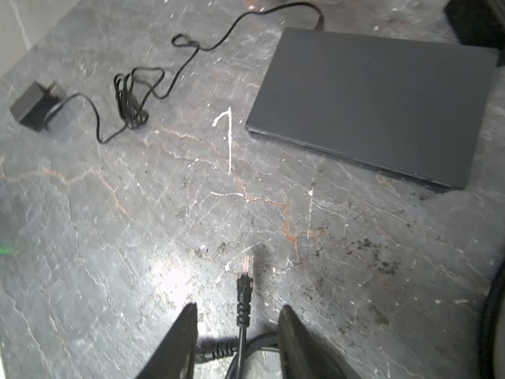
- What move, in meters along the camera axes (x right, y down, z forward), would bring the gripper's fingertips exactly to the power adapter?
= (-0.256, -0.151, 0.175)
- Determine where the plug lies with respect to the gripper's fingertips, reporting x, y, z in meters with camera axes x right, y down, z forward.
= (0.009, 0.008, 0.089)
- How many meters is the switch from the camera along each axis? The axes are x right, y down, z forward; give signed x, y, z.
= (0.104, -0.062, 0.166)
